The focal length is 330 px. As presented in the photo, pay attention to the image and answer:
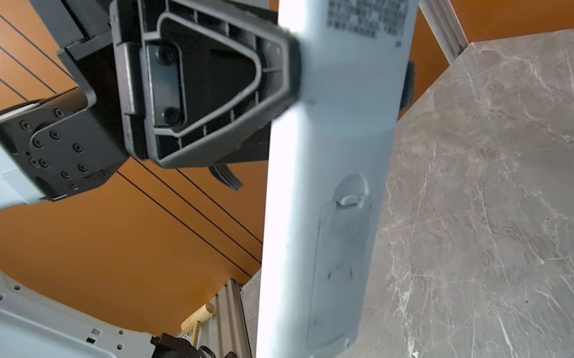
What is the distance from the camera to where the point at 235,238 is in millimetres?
742

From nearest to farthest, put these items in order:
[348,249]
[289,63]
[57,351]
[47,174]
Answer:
[289,63] < [348,249] < [47,174] < [57,351]

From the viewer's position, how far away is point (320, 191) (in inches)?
4.31

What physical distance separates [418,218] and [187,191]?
0.458 metres

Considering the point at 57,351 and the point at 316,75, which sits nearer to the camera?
the point at 316,75

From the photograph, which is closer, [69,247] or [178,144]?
[178,144]

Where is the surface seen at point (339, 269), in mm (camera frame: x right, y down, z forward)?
(21, 33, 123)

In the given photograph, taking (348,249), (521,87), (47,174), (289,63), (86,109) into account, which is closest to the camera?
(289,63)

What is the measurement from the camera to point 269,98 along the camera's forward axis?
0.099 m

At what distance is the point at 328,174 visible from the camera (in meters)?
0.109

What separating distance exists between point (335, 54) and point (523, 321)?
0.988 feet

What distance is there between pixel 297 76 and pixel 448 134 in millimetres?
514

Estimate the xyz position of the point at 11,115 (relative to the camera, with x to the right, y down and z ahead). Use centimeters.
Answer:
(-16.7, -3.5, 23.4)

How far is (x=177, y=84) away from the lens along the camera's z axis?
0.135 metres

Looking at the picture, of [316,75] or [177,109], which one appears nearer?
[316,75]

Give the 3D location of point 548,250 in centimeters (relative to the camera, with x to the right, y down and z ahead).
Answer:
(25.7, 6.6, 28.6)

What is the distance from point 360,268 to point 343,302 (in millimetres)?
15

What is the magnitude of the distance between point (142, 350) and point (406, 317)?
0.320 meters

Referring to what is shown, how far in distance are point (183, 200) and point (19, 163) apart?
18.32 inches

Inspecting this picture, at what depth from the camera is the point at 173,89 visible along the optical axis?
13.5 cm

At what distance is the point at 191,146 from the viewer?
0.126 metres

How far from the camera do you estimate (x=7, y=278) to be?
15.09 inches

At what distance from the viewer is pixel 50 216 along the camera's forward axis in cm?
66.7
